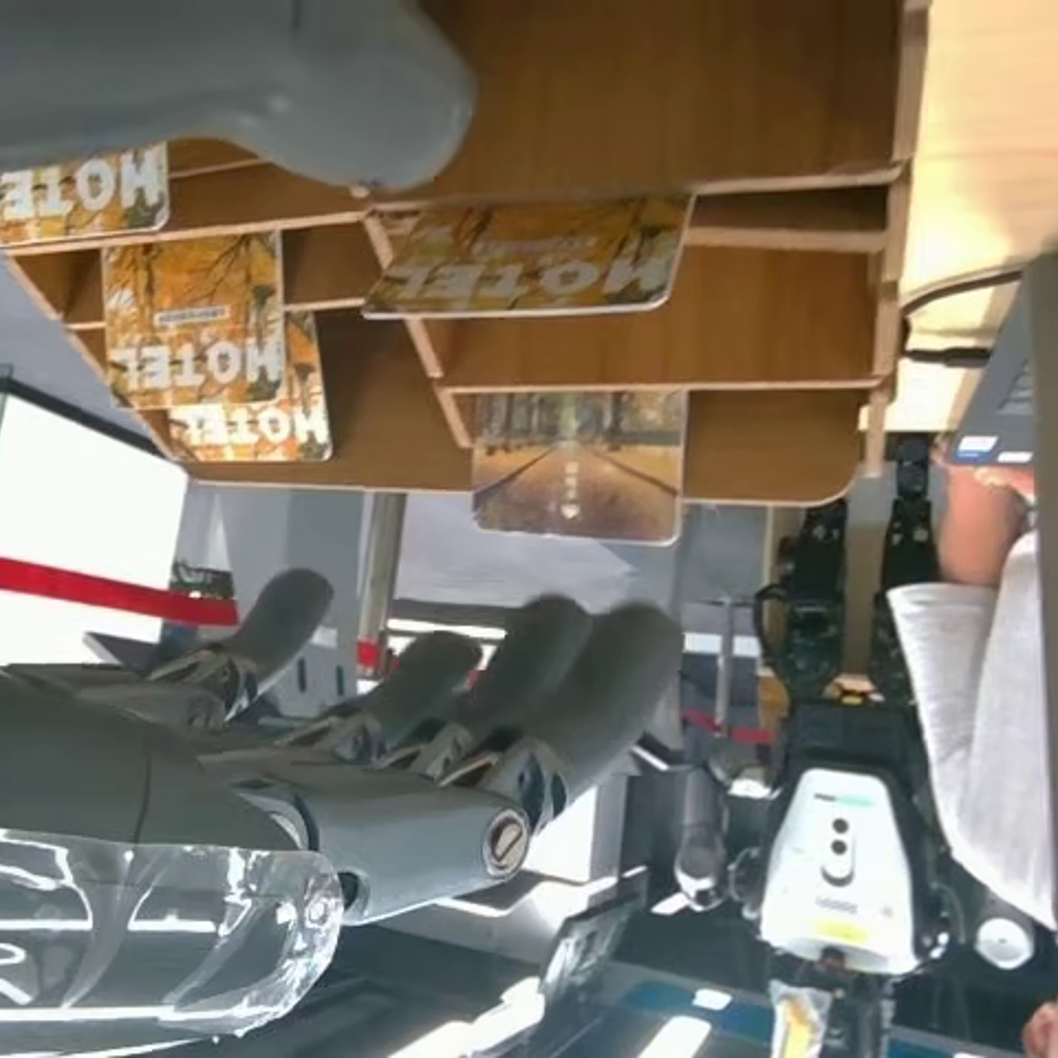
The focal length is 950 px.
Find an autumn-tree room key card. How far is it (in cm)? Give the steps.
Position in the image: (578, 452)
Opposite edges: (474, 467), (682, 467)
Apparent size = 682 - 474 = 208 px
True size ~ 5.2 cm
Distance = focal length * true size / apparent size = 950 * 5.2 / 208 = 23.8 cm
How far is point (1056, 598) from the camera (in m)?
0.285
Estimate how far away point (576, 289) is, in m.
0.160
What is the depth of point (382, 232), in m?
0.196
